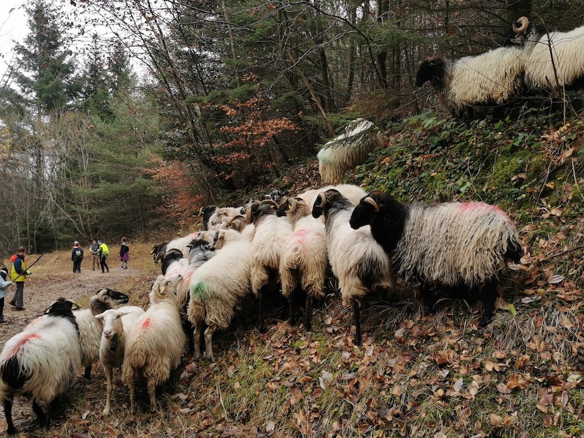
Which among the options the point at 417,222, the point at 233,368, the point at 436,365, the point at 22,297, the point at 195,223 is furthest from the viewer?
the point at 195,223

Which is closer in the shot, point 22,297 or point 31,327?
point 31,327

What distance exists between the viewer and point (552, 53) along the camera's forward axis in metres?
6.00

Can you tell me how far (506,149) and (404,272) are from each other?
3077mm

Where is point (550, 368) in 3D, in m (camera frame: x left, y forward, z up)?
(-2.32, 3.47, -1.34)

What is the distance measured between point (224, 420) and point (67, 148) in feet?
107

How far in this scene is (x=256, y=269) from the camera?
620 cm

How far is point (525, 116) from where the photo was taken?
260 inches

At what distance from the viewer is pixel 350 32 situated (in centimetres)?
862

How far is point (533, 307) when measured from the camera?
13.4ft

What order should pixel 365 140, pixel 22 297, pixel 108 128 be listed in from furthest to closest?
pixel 108 128, pixel 22 297, pixel 365 140

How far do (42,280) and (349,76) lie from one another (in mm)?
16057

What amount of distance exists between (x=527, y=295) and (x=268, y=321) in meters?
3.83

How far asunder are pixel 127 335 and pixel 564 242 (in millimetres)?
5844

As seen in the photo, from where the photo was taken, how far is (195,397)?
5.59 metres

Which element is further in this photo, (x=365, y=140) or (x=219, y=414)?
(x=365, y=140)

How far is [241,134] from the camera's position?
13.3 metres

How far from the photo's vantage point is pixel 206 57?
52.5 ft

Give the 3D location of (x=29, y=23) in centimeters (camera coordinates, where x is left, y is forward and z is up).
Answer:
(1688, 2507, 1255)

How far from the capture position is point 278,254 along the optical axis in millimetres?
6005

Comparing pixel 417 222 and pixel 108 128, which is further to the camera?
pixel 108 128

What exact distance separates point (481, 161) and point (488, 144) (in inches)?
14.2

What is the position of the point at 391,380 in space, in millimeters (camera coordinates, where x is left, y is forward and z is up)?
(-1049, 4117, -1702)
